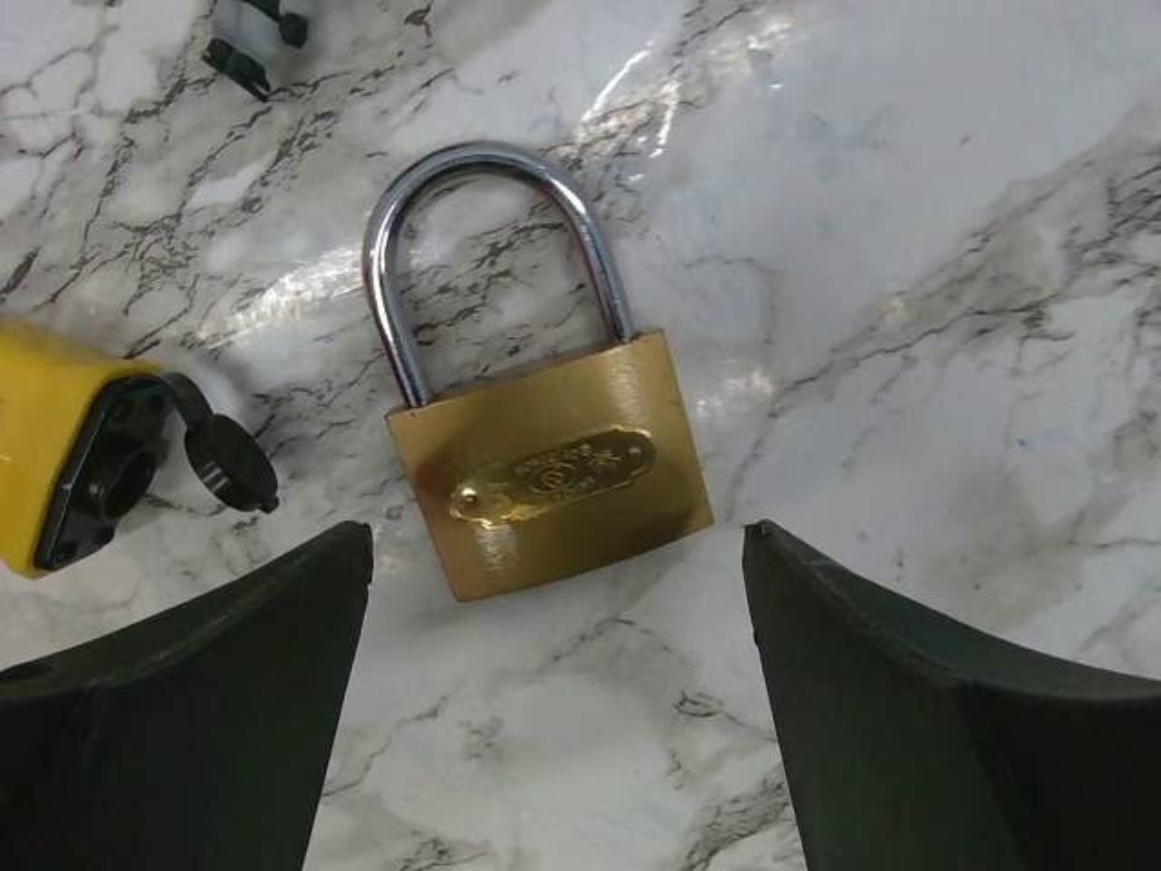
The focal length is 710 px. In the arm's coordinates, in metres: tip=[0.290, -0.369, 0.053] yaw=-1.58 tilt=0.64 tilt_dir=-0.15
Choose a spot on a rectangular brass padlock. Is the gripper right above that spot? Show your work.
Rectangular brass padlock: pixel (554, 463)
Spot straight below the gripper: (550, 507)
Error right in the picture ≈ 0.002 m
Error up in the picture ≈ 0.010 m
Picture right, in the arm's axes = (cos(yaw), sin(yaw)) = (cos(-1.58), sin(-1.58)) = (-0.009, -1.000)
Picture up, in the arm's axes = (-sin(yaw), cos(yaw)) = (1.000, -0.009)
Move = error right × picture right + error up × picture up = 0.002 × (-0.009, -1.000) + 0.010 × (1.000, -0.009) = (0.010, -0.002) m
Goal = tip + move = (0.290, -0.369) + (0.010, -0.002) = (0.300, -0.371) m
Length of the move = √(0.010² + (-0.002)²) = 0.010 m
Lined up (within 0.02 m)? 0.010 < 0.02, so yes
